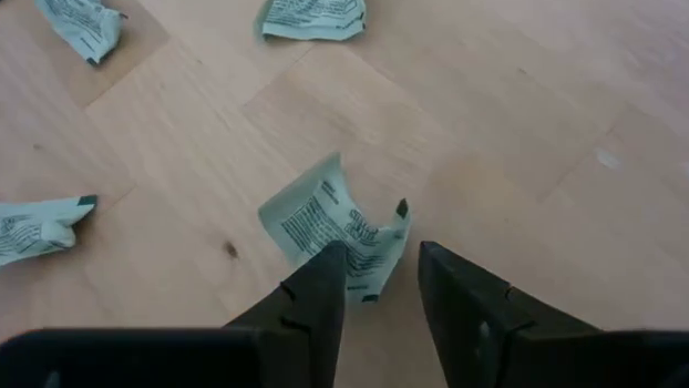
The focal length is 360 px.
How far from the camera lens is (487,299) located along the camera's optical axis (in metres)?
0.068

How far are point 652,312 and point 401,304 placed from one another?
0.069m

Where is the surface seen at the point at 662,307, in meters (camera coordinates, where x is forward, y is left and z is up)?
(0.097, -0.088, -0.031)

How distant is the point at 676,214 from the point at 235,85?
15.1cm

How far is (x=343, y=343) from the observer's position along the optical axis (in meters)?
0.107

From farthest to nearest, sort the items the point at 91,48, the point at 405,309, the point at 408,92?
the point at 91,48 → the point at 408,92 → the point at 405,309

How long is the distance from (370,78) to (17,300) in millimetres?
148

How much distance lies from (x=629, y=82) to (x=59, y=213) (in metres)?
0.205

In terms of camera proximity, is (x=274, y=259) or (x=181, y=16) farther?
(x=181, y=16)

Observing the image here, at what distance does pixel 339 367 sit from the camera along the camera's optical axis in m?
0.105

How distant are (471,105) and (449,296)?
70 millimetres

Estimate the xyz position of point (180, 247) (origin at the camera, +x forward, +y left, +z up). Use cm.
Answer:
(12.2, 5.6, -1.8)

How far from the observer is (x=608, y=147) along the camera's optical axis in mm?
112

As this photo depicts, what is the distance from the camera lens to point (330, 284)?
0.250 ft

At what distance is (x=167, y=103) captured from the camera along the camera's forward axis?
0.140m

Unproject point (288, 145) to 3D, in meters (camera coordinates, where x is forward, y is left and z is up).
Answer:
(0.128, 0.020, 0.017)

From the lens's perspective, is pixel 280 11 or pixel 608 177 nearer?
pixel 608 177

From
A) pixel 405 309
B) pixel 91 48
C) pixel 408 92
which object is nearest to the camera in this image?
pixel 405 309

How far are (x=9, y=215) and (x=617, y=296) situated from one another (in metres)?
0.207

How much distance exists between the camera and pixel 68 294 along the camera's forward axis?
123 mm

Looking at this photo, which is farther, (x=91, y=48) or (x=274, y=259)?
(x=91, y=48)

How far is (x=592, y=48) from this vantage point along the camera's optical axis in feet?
0.402

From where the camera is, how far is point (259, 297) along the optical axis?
0.374 feet
